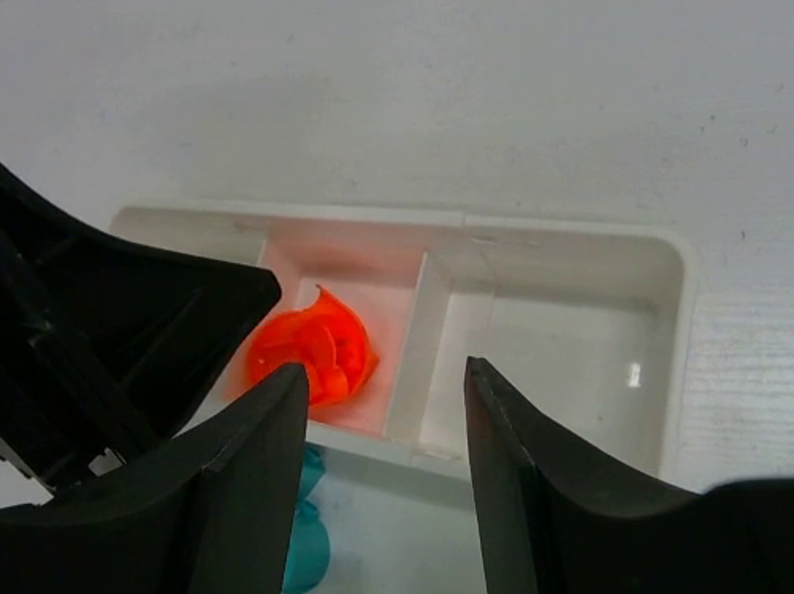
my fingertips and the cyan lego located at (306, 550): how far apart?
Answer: 6.2 inches
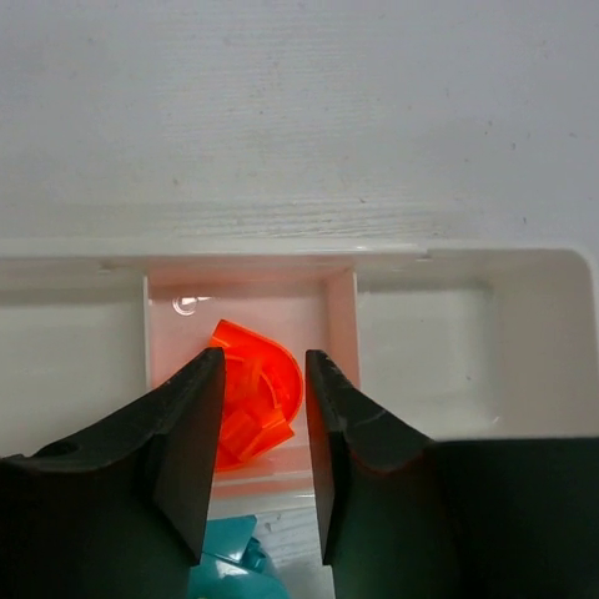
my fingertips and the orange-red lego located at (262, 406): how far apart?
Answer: 2.4 inches
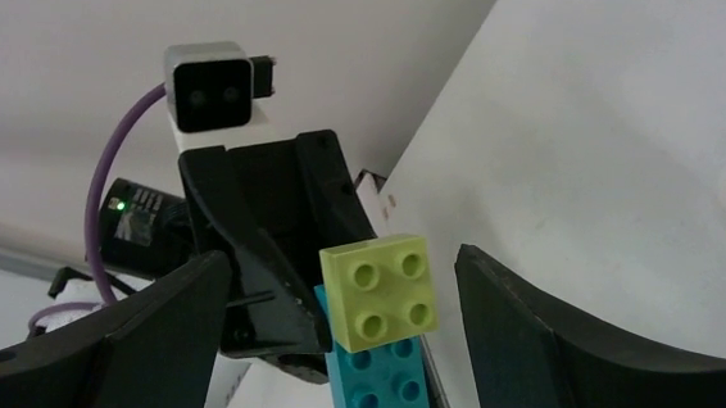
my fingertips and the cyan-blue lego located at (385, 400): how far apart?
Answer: 2.5 inches
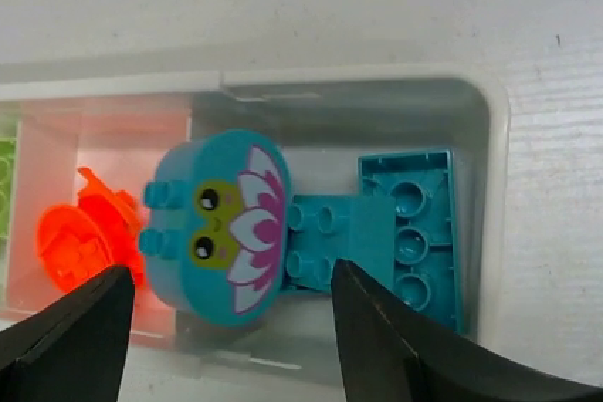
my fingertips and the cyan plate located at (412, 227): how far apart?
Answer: 2.8 inches
